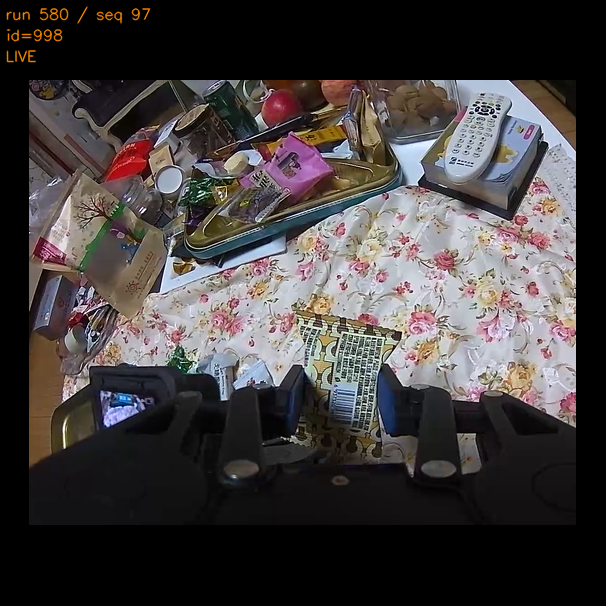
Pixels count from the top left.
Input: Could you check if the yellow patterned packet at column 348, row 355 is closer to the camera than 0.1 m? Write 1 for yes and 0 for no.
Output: 0
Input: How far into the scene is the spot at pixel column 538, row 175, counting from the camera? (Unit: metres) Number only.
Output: 0.299
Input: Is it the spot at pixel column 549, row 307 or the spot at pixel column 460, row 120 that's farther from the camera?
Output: spot at pixel column 460, row 120
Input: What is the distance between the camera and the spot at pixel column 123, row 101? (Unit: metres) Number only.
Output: 1.802
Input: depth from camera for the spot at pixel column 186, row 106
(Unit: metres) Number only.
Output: 0.536
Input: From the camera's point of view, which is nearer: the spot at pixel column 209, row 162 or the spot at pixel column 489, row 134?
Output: spot at pixel column 489, row 134
